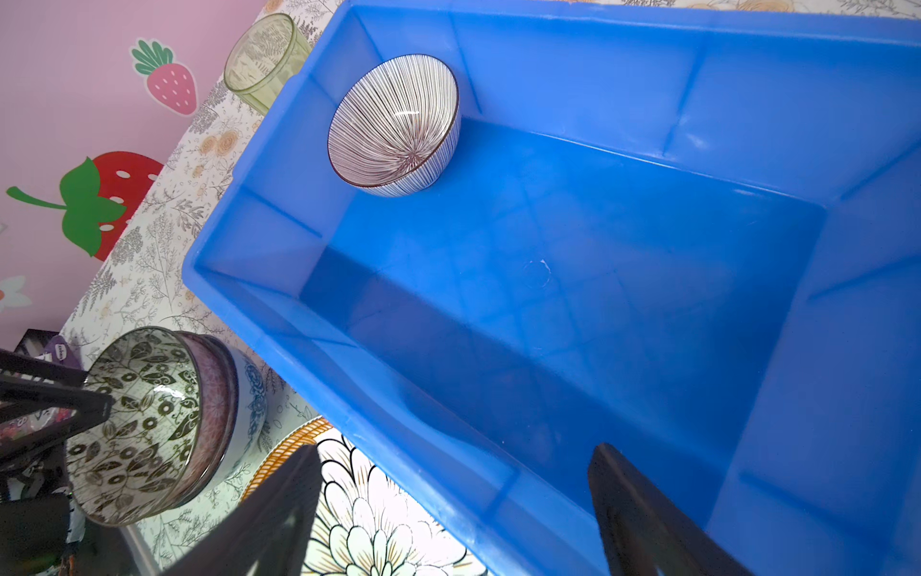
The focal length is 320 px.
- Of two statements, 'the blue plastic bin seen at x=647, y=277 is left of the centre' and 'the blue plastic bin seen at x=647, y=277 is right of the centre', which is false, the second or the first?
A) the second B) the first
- B)
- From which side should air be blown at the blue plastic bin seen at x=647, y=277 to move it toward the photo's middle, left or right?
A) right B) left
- A)
